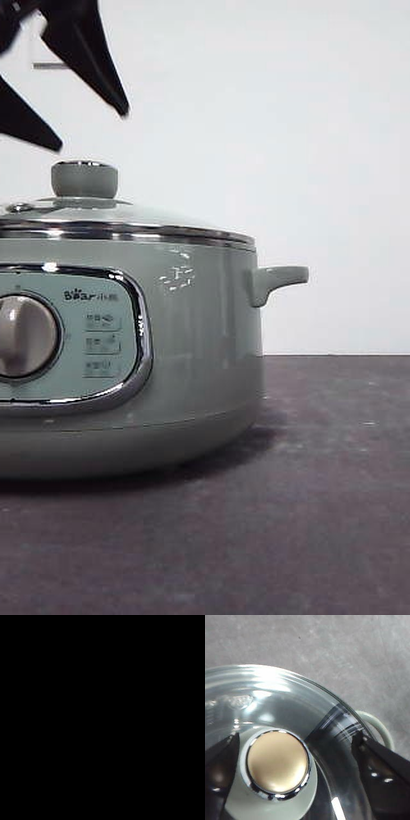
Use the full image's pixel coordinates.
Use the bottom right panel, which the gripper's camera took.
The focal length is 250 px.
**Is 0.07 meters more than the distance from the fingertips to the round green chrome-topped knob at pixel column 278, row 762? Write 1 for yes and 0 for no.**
1

